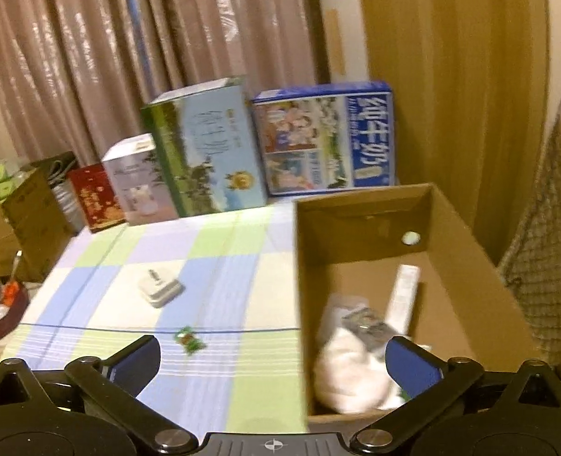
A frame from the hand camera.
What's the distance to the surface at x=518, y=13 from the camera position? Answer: Depth: 21.7 inches.
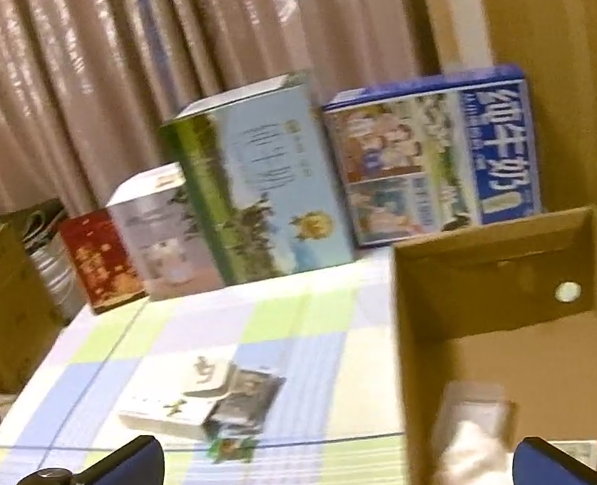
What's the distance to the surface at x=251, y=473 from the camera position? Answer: Depth: 18.7 inches.
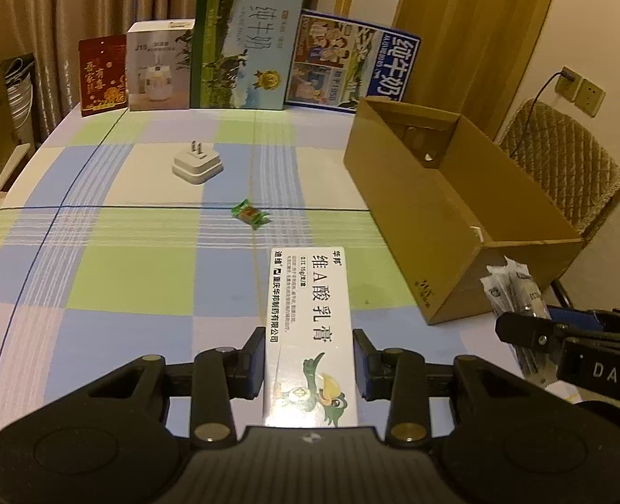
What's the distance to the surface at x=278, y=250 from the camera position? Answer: Depth: 6.6 inches.
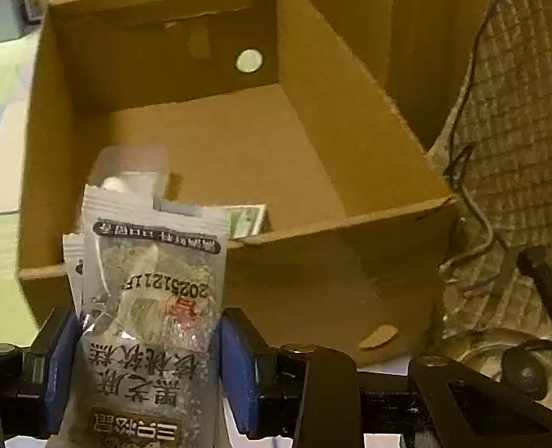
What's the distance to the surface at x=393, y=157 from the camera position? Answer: Depth: 14.2 inches.
